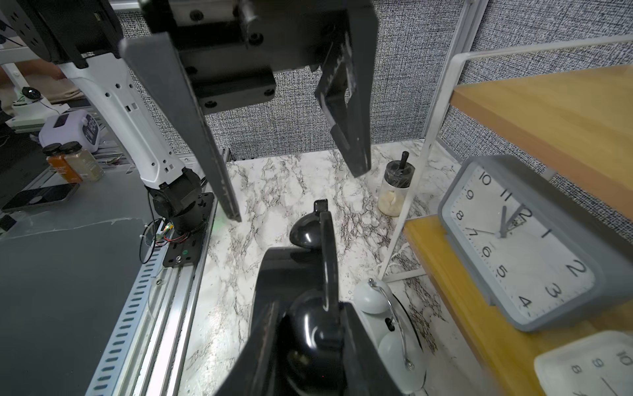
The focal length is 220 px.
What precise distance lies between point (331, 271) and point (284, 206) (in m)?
0.498

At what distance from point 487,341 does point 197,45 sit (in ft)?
1.050

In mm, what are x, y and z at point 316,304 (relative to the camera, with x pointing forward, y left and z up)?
(85, -3, -40)

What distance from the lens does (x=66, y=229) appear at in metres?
0.550

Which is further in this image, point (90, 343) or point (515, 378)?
point (90, 343)

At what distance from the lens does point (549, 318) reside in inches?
7.28

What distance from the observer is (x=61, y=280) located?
45.4 centimetres

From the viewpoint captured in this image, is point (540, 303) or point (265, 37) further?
point (540, 303)

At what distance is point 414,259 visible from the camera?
461 millimetres

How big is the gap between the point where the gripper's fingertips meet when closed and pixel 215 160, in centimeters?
8.0

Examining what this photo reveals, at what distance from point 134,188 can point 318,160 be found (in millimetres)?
557

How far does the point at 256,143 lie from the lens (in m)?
0.791

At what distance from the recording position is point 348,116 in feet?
0.423

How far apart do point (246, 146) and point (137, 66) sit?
0.729m

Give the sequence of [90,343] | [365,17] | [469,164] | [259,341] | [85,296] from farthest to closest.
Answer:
[85,296]
[90,343]
[469,164]
[365,17]
[259,341]

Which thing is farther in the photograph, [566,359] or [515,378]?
[515,378]

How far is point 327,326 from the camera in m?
0.079

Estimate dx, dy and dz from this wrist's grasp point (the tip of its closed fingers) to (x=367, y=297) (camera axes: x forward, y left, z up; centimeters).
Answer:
(18.2, -7.3, -7.2)

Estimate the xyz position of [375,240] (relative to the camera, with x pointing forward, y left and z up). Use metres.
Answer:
(0.496, -0.149, -0.101)

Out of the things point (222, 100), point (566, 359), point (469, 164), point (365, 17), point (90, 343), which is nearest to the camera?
point (365, 17)

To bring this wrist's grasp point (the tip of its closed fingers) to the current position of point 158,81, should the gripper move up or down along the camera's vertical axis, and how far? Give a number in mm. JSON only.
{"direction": "up", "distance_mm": 94}

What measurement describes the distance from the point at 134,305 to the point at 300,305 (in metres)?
0.484

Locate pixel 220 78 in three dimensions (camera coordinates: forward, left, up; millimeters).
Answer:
(133, 53, 63)

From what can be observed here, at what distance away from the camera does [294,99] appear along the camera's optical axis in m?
0.714

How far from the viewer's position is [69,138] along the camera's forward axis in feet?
2.287

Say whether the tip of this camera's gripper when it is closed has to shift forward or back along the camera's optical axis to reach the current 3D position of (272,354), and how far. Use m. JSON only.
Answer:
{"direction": "back", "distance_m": 0.020}

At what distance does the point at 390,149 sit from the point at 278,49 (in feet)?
2.224
